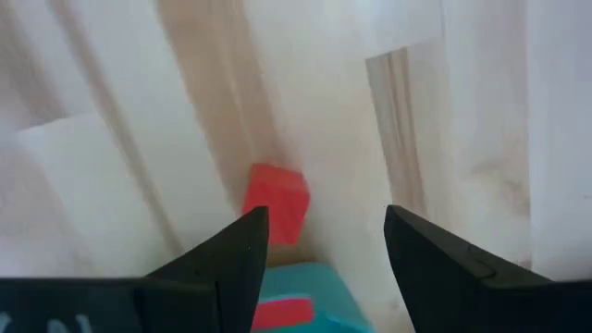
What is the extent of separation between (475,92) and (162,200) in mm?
189

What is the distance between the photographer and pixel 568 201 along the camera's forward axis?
203 millimetres

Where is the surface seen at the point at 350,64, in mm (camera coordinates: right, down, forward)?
(25, -55, 158)

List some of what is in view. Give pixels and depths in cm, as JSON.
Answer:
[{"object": "red cube", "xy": [276, 203], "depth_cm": 15.6}, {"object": "teal tray", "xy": [323, 287], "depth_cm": 16.6}]

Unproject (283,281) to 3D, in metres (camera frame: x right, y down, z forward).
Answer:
(-0.010, 0.062, 0.165)

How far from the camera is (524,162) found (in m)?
0.19

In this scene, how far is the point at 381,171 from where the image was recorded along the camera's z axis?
18.0 cm

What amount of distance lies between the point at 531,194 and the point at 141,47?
0.25 meters

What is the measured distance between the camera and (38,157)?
0.15 meters

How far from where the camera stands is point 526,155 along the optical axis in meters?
0.19

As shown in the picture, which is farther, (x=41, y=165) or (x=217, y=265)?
(x=41, y=165)

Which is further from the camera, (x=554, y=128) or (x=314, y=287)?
(x=554, y=128)

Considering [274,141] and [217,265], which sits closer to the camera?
[217,265]

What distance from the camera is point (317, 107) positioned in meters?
0.16

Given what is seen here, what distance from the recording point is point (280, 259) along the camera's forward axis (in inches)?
7.48

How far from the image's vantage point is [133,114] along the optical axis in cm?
15.3

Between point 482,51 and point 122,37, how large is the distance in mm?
186

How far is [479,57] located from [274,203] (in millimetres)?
138
